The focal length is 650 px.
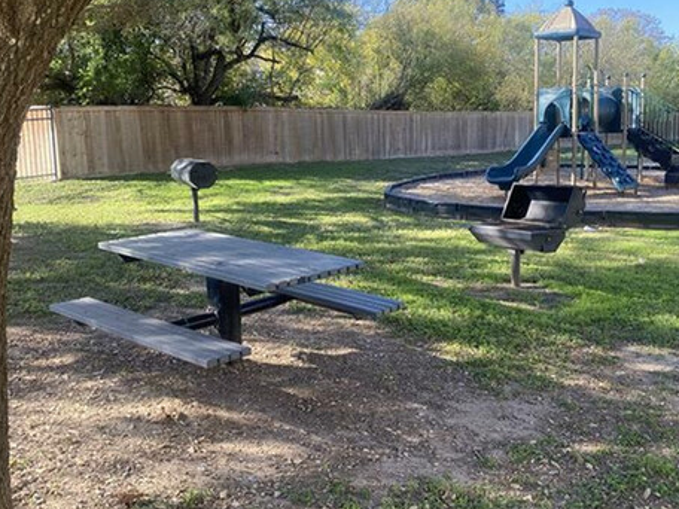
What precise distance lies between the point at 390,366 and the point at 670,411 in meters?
1.47

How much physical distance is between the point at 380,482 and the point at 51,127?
13736 mm

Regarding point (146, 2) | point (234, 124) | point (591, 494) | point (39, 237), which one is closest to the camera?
point (591, 494)

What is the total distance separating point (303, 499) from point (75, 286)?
370cm

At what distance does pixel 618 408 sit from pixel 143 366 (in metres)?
2.59

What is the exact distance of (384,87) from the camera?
24.7 meters

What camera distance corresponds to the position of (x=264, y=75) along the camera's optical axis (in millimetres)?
20561

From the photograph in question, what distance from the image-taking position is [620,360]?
3.89 m

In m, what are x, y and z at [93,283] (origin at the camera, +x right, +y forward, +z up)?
(-2.08, 5.58, -0.24)

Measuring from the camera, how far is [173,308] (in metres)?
4.91

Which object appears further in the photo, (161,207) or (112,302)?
(161,207)

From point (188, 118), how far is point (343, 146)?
5.27 meters

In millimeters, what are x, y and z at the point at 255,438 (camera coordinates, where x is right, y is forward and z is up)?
(-376, 2991, -821)

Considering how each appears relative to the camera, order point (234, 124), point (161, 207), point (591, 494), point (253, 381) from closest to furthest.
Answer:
point (591, 494), point (253, 381), point (161, 207), point (234, 124)

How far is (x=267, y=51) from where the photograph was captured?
20724mm

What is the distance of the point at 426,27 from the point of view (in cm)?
2428

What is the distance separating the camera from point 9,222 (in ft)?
5.87

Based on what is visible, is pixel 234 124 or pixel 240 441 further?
pixel 234 124

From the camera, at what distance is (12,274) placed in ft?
19.4

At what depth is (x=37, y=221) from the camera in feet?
29.5

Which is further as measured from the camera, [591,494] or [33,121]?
[33,121]

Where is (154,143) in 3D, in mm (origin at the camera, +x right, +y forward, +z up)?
(-4518, 15849, 2716)

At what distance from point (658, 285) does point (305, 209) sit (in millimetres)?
5601
